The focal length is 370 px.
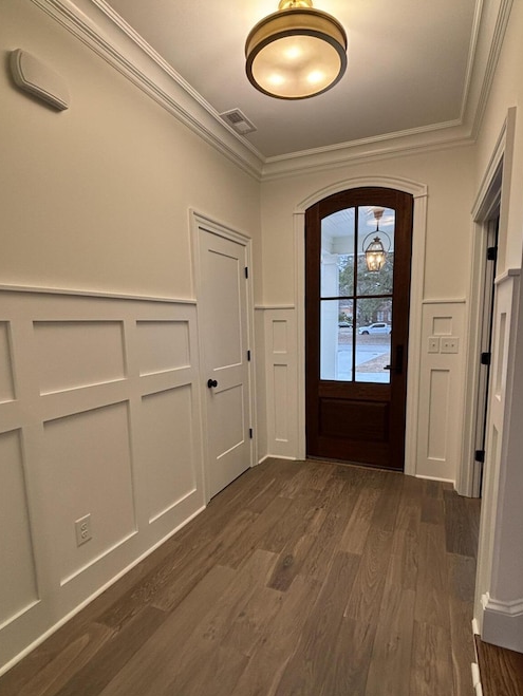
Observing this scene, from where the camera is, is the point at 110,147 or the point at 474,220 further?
the point at 474,220

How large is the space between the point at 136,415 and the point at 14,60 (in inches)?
62.1

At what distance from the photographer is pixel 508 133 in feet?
4.78

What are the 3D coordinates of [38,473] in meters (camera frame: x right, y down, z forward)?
(-0.93, 0.54, 1.55)

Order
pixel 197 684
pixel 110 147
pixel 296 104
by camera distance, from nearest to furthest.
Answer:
pixel 197 684 → pixel 110 147 → pixel 296 104

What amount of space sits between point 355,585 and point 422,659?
45cm

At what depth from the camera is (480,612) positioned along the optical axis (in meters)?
1.35

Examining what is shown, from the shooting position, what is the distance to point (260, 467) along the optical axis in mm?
3332

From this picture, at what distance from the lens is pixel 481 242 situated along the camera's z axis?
2.55 meters

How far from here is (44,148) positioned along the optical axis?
1.63 meters

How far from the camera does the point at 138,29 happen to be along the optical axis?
191 cm

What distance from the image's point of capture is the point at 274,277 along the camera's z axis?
11.3 ft

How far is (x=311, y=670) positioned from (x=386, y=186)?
3.14 meters

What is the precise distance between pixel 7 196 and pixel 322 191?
94.7 inches

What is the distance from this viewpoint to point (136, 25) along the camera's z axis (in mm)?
1895

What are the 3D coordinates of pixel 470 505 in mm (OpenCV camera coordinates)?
(1500, 1137, 2499)

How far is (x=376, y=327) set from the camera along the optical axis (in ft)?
10.2

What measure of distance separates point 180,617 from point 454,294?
276 cm

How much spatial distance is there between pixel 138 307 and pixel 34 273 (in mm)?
575

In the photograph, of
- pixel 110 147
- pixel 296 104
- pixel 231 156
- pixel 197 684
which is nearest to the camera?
pixel 197 684

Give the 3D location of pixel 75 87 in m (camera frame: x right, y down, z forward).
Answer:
(-0.82, -1.15, 1.77)

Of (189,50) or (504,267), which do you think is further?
(189,50)

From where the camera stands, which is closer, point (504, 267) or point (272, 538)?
point (504, 267)
